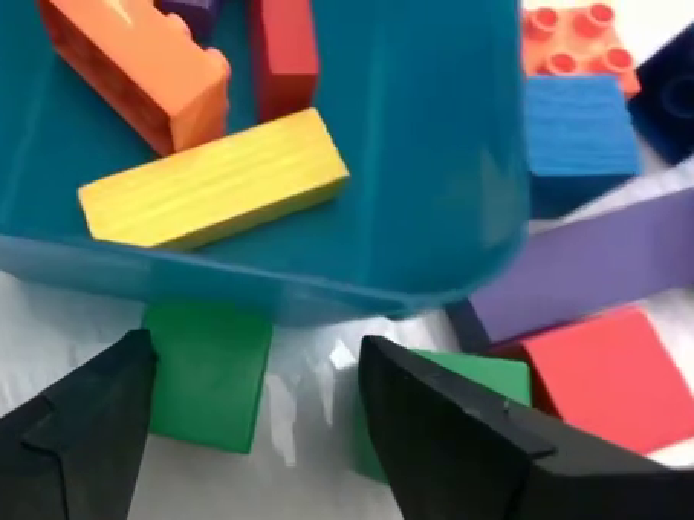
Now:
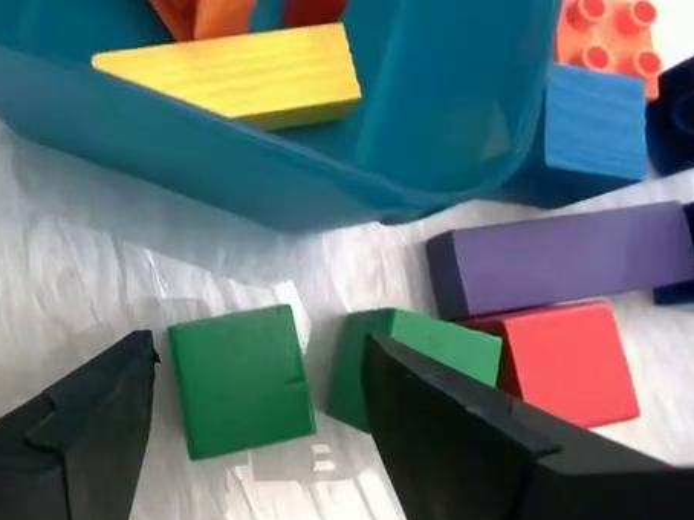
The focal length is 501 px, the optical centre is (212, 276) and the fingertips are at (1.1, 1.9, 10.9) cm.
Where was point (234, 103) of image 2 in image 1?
[220, 201]
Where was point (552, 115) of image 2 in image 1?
[531, 126]
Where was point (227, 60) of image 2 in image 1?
[208, 167]
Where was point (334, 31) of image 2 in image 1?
[308, 117]
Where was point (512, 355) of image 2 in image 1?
[542, 379]
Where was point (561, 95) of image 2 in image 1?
[536, 105]
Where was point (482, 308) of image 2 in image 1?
[503, 335]
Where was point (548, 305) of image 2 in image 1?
[574, 319]
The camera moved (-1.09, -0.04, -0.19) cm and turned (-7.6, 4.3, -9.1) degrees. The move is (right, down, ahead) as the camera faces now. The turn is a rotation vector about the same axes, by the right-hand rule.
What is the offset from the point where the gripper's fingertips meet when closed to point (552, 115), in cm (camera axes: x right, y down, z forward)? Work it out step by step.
In image 1: (531, 126)
Lens distortion: small
With the camera's turn undone = (531, 126) rotated by (7.6, -4.3, 9.1) degrees = (517, 110)
Disparity in x = 517 - 552 = -35 px
Pixels from centre = 517 - 212 = 305 px
Depth = (focal length * move right - pixels from centre * move ahead) / disparity = (501 * (-1.09) - 305 * (-0.19)) / (-35) = (-546.09 - (-57.95)) / (-35) = -488.14 / (-35) = 13.9 cm
Right of the camera ~ 9.6 cm
Down from the camera ~ -4.5 cm
Offset = (right, down, depth) - fingertips = (9.6, -4.5, 13.9) - (1.1, 1.9, 10.9) = (8.5, -6.4, 3.0) cm
Would the fingertips close on that exact spot? no
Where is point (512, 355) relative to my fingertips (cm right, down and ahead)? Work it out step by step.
In image 1: (542, 379)
Lens distortion: small
With the camera's turn undone = (542, 379) rotated by (7.6, -4.3, 9.1) degrees = (470, 353)
Disparity in x = 470 - 512 = -42 px
Pixels from centre = 470 - 212 = 258 px
Depth = (focal length * move right - pixels from centre * move ahead) / disparity = (501 * (-1.09) - 258 * (-0.19)) / (-42) = (-546.09 - (-49.02)) / (-42) = -497.07 / (-42) = 11.8 cm
Right of the camera = (x - centre x) * depth / focal length = (512 - 212) * 11.8 / 501 = 7.1 cm
Down from the camera = (y - centre y) * depth / focal length = (355 - 276) * 11.8 / 501 = 1.9 cm
Offset = (right, down, depth) - fingertips = (7.1, 1.9, 11.8) - (1.1, 1.9, 10.9) = (6.0, 0.0, 0.9) cm
Would the fingertips close on that exact spot? no
